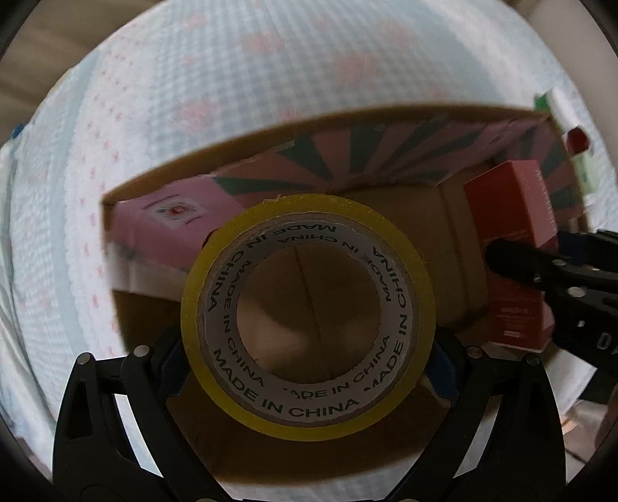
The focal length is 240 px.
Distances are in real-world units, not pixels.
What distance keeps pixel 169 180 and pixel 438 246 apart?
0.606ft

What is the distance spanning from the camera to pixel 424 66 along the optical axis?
0.199 meters

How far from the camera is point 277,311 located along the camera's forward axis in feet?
0.550

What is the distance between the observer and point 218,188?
11.4cm

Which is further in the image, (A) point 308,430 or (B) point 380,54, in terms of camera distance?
(B) point 380,54

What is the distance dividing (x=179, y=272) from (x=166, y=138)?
0.133 metres

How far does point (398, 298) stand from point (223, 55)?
0.285 m

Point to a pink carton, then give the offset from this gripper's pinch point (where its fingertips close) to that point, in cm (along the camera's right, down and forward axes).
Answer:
(169, 224), offset (-8.5, -4.3, -0.4)

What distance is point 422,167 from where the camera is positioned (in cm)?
15.1

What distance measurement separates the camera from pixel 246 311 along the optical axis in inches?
6.60

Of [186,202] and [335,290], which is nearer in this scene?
[186,202]

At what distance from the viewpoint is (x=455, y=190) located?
17.4 cm

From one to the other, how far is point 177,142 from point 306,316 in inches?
7.38

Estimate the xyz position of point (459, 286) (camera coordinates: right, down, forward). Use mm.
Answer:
(122, 40, 165)

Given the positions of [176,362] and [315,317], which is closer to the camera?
[176,362]

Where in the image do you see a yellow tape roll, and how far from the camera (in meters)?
(306, 309), 0.168 meters

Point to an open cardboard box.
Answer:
[270, 128]

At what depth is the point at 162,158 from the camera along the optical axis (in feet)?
0.590

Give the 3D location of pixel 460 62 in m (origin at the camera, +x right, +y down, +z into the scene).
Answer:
(0.200, -0.232, 0.201)

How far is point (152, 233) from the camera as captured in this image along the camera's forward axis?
0.382 feet
